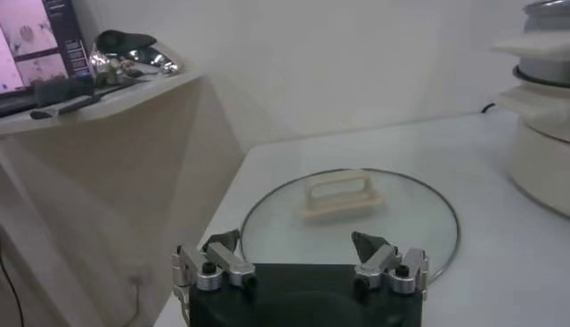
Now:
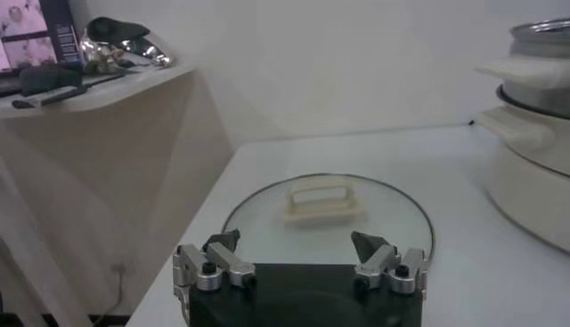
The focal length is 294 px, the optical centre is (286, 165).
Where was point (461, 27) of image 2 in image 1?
[467, 14]
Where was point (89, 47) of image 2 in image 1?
[98, 60]
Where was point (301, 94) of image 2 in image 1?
[309, 93]
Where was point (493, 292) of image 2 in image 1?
[528, 275]
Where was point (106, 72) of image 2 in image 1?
[115, 83]
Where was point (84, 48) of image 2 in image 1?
[93, 62]
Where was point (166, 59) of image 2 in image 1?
[175, 67]
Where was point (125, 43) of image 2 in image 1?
[133, 53]
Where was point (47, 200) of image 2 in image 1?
[63, 215]
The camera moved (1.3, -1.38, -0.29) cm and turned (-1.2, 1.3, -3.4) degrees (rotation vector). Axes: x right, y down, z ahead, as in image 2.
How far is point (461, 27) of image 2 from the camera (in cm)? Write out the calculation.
Same point in image 1: (467, 14)
Lens distortion: small
With the camera's turn undone = (467, 14) rotated by (1.2, -1.3, 3.4) degrees = (469, 19)
Disparity in x = 469 - 461 = 8 px, too small to triangulate
Estimated depth: about 57.2 cm
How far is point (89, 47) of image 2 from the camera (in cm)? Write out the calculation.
Same point in image 1: (98, 60)
Lens distortion: small
With the camera's turn undone = (98, 60) rotated by (1.2, -1.3, 3.4) degrees = (94, 40)
Disparity in y = 40 - 47 = -7 px, too small to triangulate
Estimated depth: about 59.0 cm
